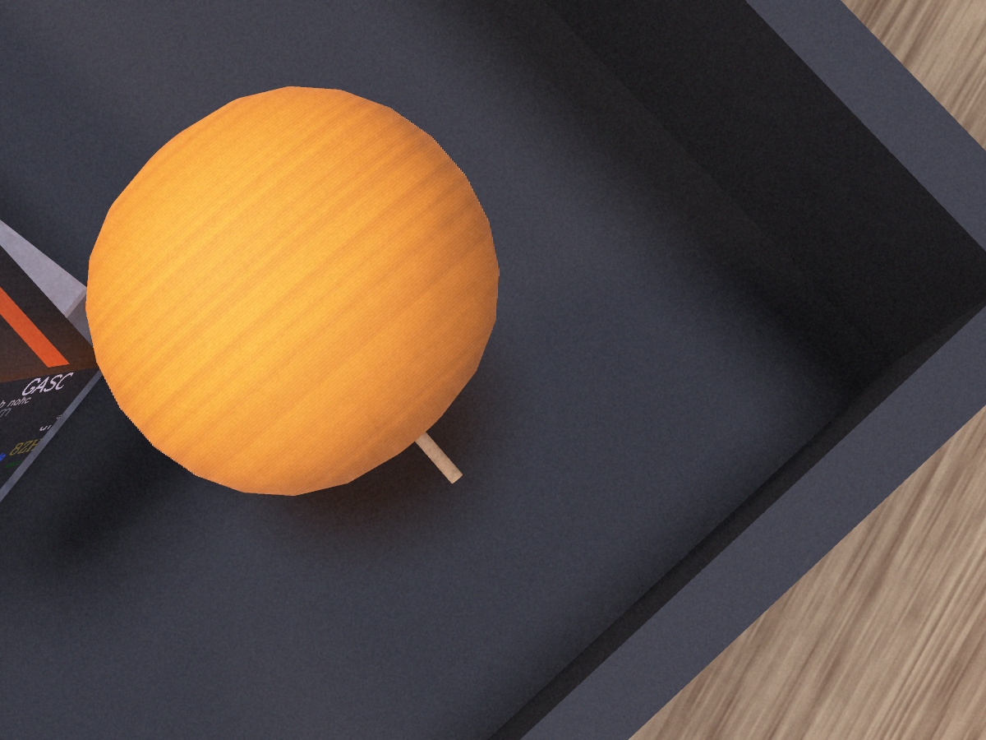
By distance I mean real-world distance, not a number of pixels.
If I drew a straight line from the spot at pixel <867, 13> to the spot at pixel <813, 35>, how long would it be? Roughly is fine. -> 130 mm.
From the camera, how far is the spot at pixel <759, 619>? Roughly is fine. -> 482 mm.
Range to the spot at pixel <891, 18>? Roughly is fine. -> 498 mm.
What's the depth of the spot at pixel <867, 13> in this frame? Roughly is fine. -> 498 mm.
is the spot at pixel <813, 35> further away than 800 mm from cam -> No.
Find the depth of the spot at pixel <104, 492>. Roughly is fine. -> 482 mm.
